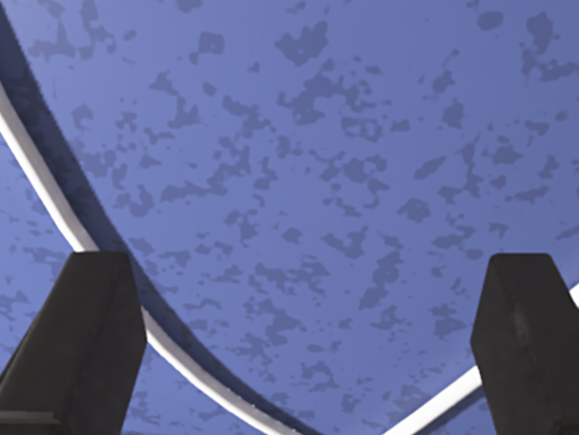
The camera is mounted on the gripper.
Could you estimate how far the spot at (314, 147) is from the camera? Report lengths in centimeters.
16 centimeters
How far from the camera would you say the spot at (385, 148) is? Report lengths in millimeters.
161 millimeters
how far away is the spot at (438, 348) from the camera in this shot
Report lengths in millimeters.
205 millimeters
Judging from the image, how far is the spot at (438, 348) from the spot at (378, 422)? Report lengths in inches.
2 inches
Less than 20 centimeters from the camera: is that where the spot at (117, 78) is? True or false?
true
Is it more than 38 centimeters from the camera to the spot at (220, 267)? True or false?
false
